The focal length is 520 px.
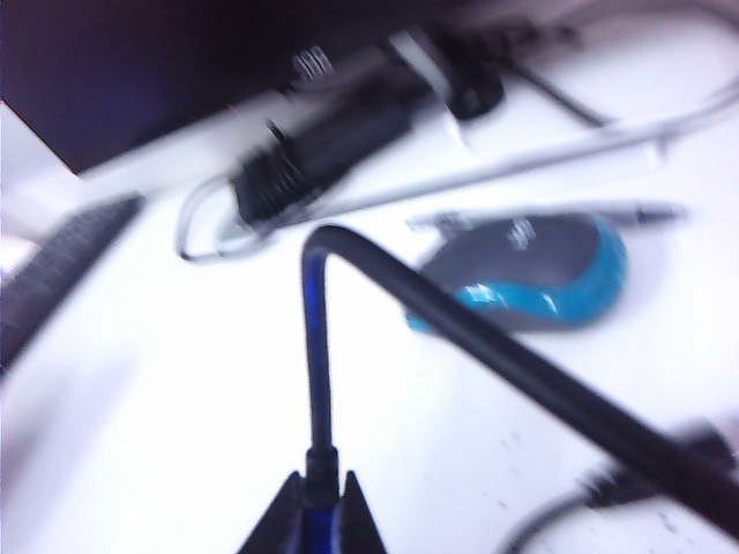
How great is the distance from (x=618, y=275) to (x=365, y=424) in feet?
0.391

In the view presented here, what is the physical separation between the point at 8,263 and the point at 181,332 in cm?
45.4

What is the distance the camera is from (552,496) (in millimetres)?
170

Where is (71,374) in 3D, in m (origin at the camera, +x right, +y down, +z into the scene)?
(-0.226, 0.074, 0.391)

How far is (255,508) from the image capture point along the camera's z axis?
225 mm

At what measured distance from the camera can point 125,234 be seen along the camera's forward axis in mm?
549

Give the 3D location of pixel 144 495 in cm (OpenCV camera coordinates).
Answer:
(-11.5, 11.0, 26.3)

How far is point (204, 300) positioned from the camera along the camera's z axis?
0.374 m

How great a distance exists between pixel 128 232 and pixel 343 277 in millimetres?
337

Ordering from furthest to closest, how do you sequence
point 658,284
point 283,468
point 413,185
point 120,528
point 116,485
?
point 413,185, point 116,485, point 120,528, point 283,468, point 658,284

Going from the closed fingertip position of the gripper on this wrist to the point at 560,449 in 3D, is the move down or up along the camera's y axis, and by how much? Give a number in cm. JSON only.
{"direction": "down", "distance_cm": 2.2}

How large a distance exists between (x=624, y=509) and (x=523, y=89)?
0.286 meters

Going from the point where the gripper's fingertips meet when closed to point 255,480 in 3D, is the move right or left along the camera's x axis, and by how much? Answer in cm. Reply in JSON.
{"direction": "left", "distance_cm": 4.5}

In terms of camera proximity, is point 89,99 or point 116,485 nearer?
point 116,485

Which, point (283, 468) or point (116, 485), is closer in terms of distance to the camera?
point (283, 468)

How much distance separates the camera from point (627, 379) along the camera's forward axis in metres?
0.185

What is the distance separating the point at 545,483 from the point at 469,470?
0.090ft

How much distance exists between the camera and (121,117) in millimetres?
396

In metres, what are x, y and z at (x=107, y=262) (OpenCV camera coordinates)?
(-0.262, -0.012, 0.516)

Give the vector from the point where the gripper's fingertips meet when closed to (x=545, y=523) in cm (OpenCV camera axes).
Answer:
(6.2, 4.1, 7.0)

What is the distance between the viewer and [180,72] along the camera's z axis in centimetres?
35.1

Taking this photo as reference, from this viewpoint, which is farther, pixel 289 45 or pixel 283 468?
pixel 289 45

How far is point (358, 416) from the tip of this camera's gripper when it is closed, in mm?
139

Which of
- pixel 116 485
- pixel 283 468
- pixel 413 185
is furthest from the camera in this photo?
pixel 413 185

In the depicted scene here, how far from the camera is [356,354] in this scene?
26.1cm

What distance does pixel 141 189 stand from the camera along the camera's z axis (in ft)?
1.936

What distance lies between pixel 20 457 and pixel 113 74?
26.5 centimetres
